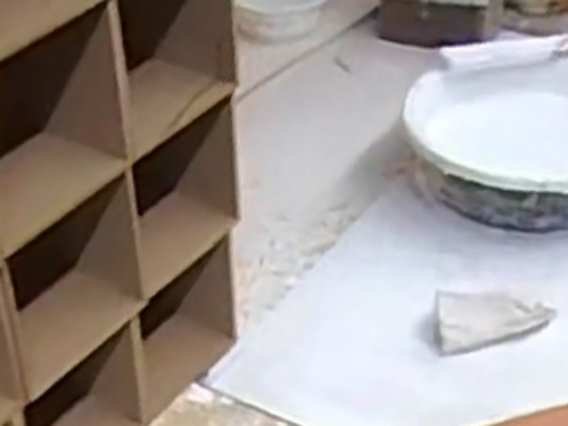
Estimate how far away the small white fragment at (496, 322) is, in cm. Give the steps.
Edge pixels: (435, 315), (556, 315)
Physical size ~ 9.1 cm
Size in pixels = 556 - 435 = 121 px
Focal length ~ 1120 px
Distance from the camera = focal length * physical size / size in pixels = 1120 * 9.1 / 121 = 84.2 cm
